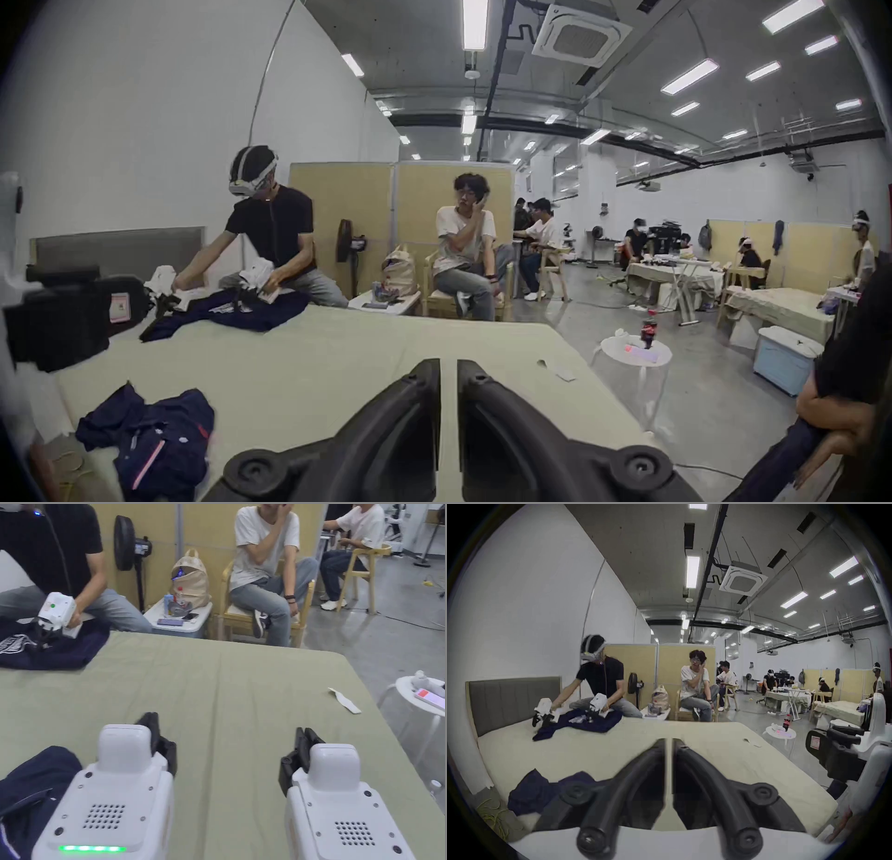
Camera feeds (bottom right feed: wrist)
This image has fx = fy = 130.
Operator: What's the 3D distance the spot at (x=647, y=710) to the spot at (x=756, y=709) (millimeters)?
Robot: 3196 mm
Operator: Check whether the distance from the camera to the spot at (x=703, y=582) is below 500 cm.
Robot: yes
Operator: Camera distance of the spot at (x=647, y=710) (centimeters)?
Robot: 194.6 cm
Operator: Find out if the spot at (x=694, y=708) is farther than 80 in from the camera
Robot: no
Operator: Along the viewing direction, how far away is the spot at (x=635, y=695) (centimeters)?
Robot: 207.0 cm
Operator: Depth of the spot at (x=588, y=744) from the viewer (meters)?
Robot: 0.630 m
